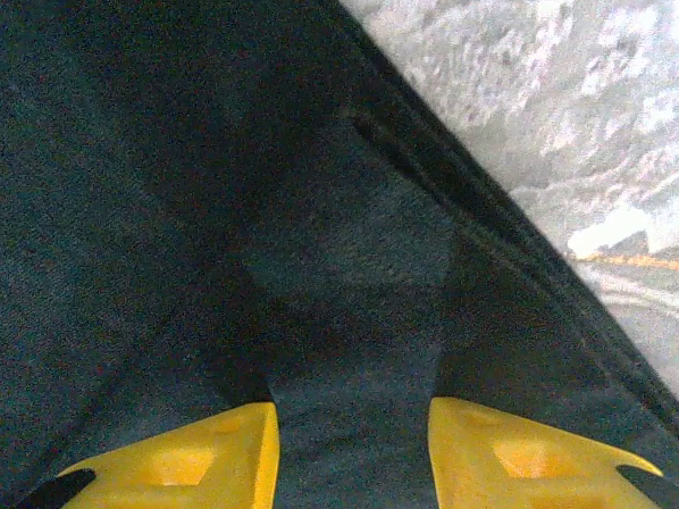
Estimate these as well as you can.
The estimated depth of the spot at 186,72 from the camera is 68 millimetres.
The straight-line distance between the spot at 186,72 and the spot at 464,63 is 42 millimetres.
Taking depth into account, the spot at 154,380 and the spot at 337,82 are 75 millimetres apart.
